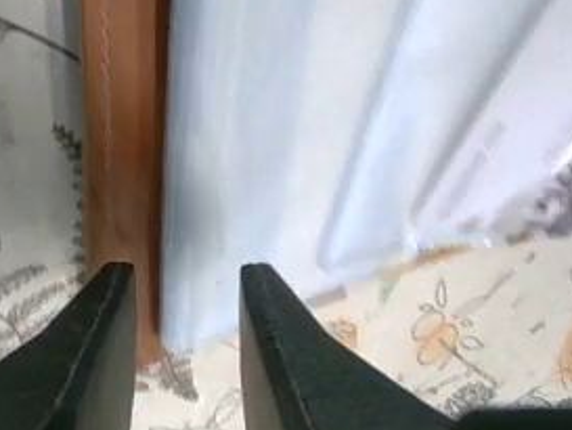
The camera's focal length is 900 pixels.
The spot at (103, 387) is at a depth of 4 inches.
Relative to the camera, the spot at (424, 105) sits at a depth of 6 inches.
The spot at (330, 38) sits 6 inches from the camera.
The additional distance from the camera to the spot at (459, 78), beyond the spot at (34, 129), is 1 inch.
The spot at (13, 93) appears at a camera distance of 5 inches.
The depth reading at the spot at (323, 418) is 3 inches.
